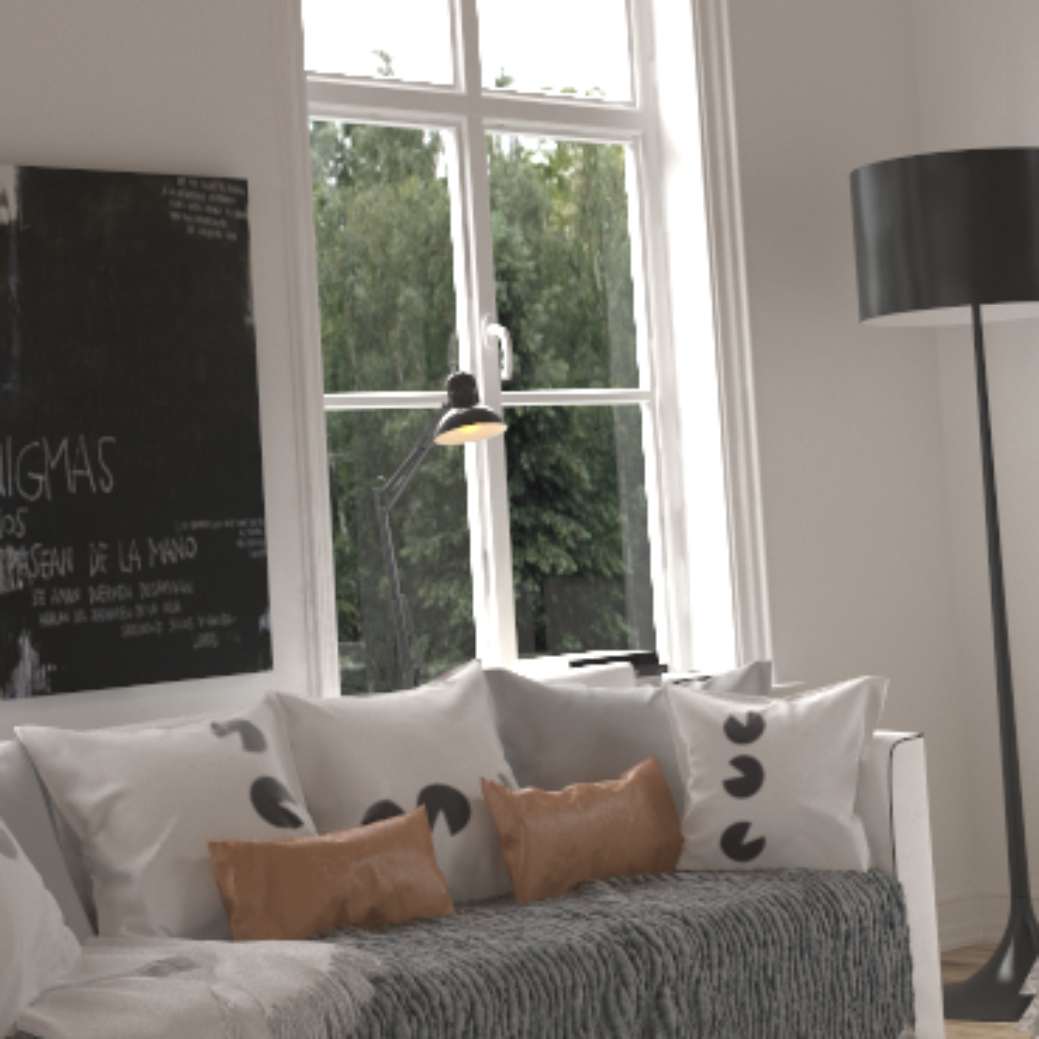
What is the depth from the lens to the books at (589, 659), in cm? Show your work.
Edges: (514, 668), (665, 668)
Actual size parallel to the image plane ≈ 31.4 cm
Size in the image = 665 - 514 = 151 px
Focal length ≈ 2500 px
Depth = focal length × actual size / size in the image = 2500 × 31.4 / 151 = 519.9 cm
